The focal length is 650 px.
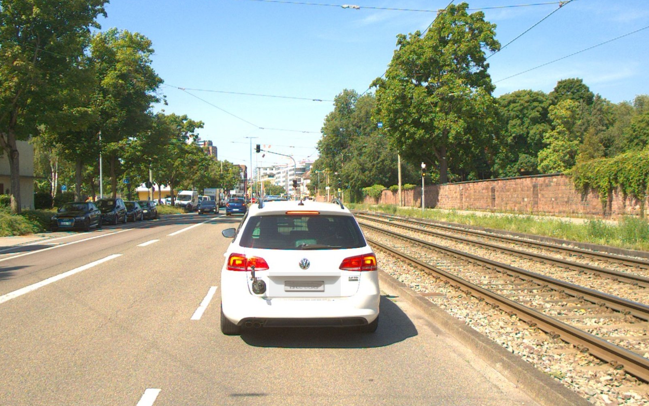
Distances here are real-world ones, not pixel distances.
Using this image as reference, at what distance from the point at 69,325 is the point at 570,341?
5662mm

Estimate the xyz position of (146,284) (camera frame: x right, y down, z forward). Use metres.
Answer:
(-3.10, 1.34, 11.30)

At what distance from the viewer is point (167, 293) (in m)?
10.3

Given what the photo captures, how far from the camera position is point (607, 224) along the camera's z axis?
58.4 ft

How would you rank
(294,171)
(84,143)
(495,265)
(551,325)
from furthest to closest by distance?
(294,171) → (84,143) → (495,265) → (551,325)

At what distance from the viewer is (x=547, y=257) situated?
14909 mm

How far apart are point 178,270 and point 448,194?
42.9 m

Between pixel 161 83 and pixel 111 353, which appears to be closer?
pixel 111 353

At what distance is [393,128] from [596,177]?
2996 cm

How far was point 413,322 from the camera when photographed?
8.03 metres

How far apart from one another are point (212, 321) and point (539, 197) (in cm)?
3083

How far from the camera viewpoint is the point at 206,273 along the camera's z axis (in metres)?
13.0

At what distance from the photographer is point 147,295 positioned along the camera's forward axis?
9.99m

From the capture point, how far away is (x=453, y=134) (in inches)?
2088

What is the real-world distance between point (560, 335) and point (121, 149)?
173ft

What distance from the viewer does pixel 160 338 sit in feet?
22.9

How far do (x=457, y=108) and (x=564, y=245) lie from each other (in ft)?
119

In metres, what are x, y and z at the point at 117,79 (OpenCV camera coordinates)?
(-13.99, -7.94, 43.85)

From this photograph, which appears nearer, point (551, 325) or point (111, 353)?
point (111, 353)

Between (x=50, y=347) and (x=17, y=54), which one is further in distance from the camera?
(x=17, y=54)

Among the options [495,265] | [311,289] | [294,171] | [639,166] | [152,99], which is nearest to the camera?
[311,289]

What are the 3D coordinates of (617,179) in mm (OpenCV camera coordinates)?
(12095, -937, 27351)

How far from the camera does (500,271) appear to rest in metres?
13.3
